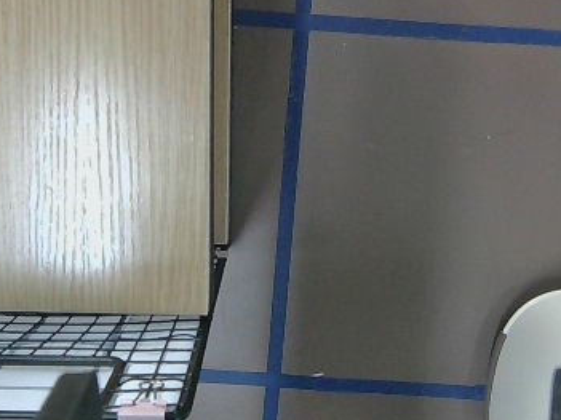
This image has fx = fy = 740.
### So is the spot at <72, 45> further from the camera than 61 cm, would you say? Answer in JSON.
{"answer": false}

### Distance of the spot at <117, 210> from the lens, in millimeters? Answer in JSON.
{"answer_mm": 408}

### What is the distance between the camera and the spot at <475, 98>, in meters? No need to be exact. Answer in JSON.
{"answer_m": 0.48}

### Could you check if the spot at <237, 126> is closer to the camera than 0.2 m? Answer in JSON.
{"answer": false}

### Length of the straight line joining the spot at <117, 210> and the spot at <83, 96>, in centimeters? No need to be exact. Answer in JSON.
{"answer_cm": 6}

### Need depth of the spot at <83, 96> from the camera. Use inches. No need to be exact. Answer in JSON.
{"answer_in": 16}

